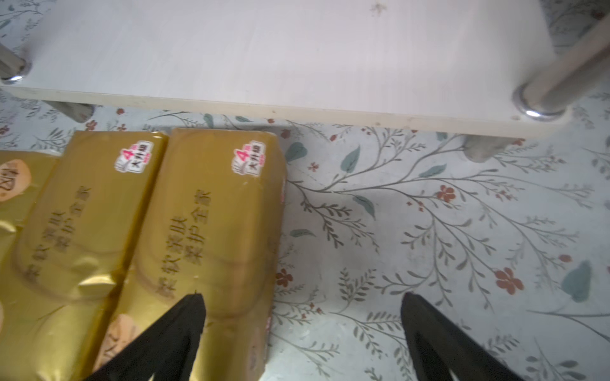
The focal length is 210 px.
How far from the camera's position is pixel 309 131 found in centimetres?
23.7

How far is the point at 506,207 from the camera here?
0.19 meters

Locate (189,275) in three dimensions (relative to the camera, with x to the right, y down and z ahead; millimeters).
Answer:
(-64, 46, 120)

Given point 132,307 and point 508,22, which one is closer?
point 132,307

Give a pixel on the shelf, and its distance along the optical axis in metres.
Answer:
(264, 49), 0.193 metres

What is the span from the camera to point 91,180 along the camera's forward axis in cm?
15.1

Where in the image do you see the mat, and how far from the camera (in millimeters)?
(429, 214), 195 millimeters

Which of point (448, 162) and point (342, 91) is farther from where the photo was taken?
point (448, 162)

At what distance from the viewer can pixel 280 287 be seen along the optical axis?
186 millimetres

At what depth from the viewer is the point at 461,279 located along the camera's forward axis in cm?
17.4

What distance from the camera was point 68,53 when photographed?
0.22 meters

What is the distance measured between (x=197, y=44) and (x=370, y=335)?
0.28 metres

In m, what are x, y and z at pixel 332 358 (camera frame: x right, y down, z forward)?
(0.023, 0.124, 0.166)

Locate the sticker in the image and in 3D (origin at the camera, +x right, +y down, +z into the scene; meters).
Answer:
(249,157), at (-0.036, -0.019, 0.146)

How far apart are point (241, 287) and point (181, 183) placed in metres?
0.07

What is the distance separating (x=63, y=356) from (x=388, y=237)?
22.6 cm

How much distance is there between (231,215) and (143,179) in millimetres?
76

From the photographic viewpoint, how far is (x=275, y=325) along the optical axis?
178mm

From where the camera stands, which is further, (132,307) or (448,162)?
(448,162)

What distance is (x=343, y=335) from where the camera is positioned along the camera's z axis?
17.0 cm
